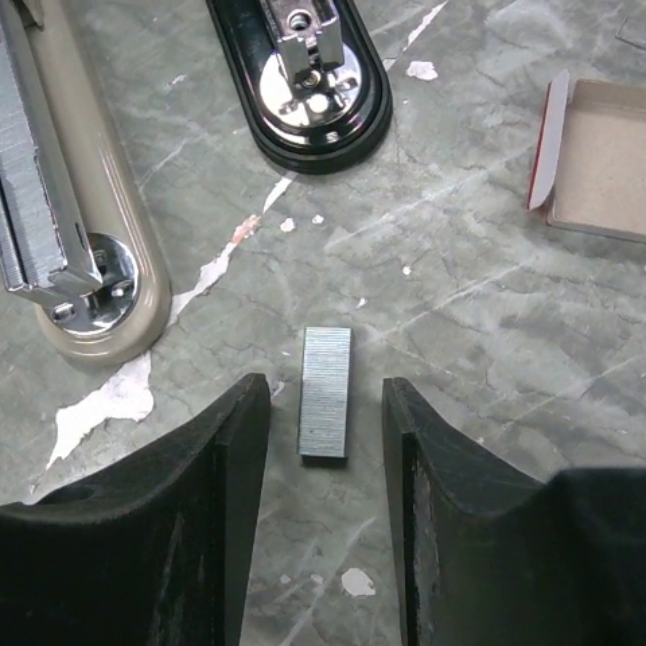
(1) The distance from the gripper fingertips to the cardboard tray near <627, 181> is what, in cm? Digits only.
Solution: 9.9
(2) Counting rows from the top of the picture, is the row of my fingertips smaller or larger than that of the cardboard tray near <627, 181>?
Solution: larger
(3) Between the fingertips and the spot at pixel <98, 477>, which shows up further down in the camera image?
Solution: the spot at pixel <98, 477>
